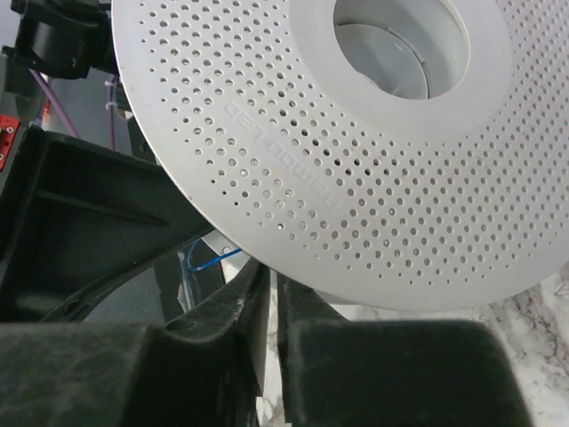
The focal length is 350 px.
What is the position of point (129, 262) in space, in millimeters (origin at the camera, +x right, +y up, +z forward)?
(-64, -19, 140)

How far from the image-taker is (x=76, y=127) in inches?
24.17

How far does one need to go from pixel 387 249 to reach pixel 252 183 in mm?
46

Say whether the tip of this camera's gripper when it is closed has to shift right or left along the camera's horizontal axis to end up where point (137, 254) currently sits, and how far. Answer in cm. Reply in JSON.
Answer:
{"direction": "left", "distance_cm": 5.6}

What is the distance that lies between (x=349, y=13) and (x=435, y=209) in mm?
83

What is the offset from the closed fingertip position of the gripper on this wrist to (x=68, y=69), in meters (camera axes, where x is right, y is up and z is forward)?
(-0.229, 0.177, 0.222)

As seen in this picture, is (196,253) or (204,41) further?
(196,253)

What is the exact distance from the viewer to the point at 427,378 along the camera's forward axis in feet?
0.099

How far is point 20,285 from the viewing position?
126mm

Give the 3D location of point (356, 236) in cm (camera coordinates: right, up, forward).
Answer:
(2.1, -0.6, 10.7)

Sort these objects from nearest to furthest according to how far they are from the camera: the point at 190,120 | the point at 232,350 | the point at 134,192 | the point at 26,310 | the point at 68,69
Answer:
the point at 232,350 → the point at 190,120 → the point at 26,310 → the point at 134,192 → the point at 68,69

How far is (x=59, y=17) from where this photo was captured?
0.337 meters

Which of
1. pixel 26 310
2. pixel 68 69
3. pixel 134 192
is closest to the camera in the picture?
pixel 26 310

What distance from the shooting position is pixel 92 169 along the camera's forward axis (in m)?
0.141

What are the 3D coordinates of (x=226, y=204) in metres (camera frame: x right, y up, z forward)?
(-0.017, 0.003, 0.098)

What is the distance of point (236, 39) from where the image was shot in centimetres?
10.9

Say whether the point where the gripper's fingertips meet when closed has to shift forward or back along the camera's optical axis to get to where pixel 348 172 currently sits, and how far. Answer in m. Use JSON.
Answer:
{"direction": "back", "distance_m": 0.040}

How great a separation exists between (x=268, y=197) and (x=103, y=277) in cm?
7.9

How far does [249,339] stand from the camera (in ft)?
0.334

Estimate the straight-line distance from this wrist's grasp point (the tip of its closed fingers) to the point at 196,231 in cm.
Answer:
3.6

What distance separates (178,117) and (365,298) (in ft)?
0.249

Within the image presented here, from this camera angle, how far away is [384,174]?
0.111 metres

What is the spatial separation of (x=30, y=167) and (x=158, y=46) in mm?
68

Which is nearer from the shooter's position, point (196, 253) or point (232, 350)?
point (232, 350)

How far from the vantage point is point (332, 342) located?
3.3 centimetres

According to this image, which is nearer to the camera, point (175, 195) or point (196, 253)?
point (175, 195)

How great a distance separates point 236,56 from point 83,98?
611 mm
